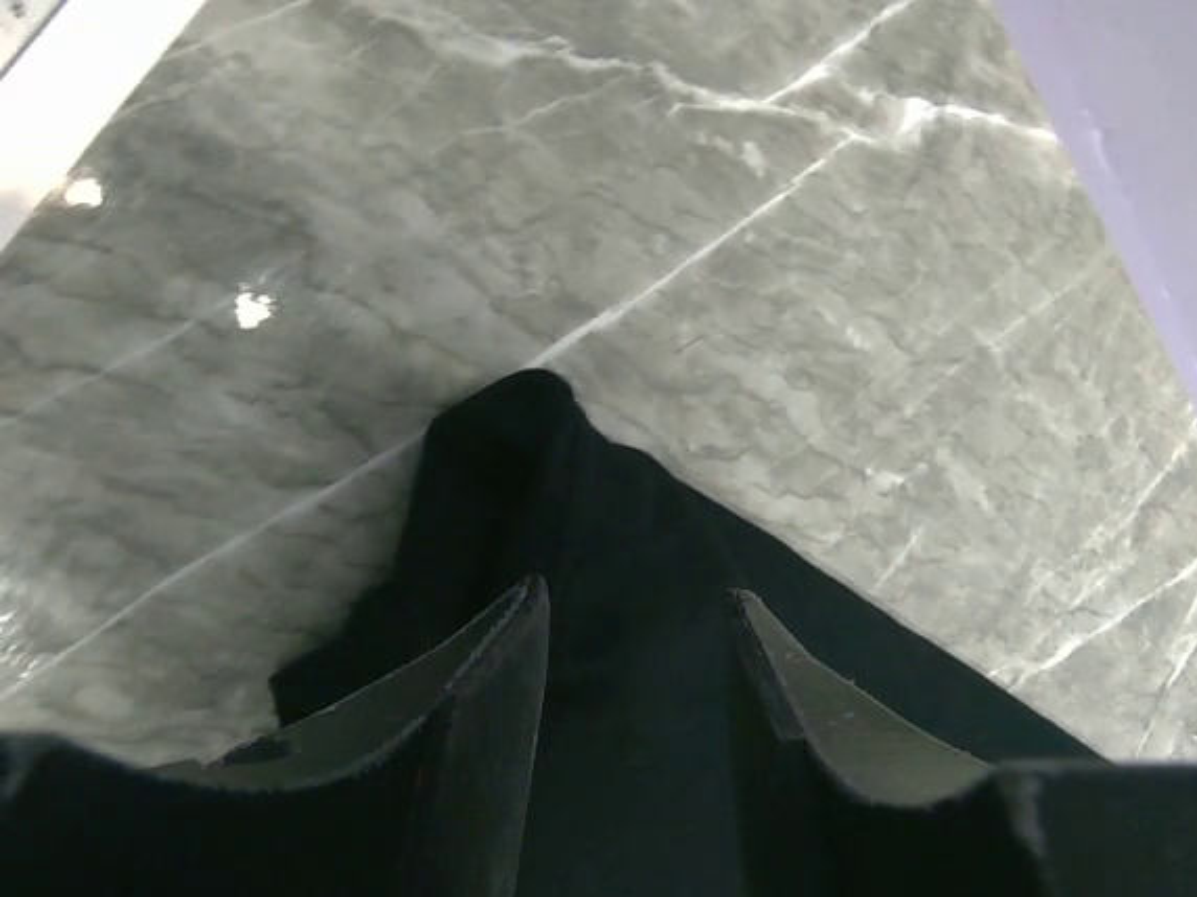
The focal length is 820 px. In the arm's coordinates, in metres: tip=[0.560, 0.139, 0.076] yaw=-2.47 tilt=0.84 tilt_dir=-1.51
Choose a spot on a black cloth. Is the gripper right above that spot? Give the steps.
Black cloth: at (630, 887)
Spot straight below the gripper: (520, 536)
Gap right in the picture ~ 0.033 m
Gap up in the picture ~ -0.113 m
Picture right, in the arm's axes = (cos(yaw), sin(yaw)) = (cos(-2.47), sin(-2.47)) = (-0.783, -0.622)
Picture up, in the arm's axes = (-sin(yaw), cos(yaw)) = (0.622, -0.783)
Move = gap right * picture right + gap up * picture up = 0.033 * (-0.783, -0.622) + (-0.113) * (0.622, -0.783) = (-0.096, 0.068) m
Goal = tip + move = (0.560, 0.139) + (-0.096, 0.068) = (0.464, 0.207) m
Length of the move = sqrt((-0.096)**2 + 0.068**2) = 0.118 m
Lined up (within 0.02 m)? 0.118 >= 0.02, so no
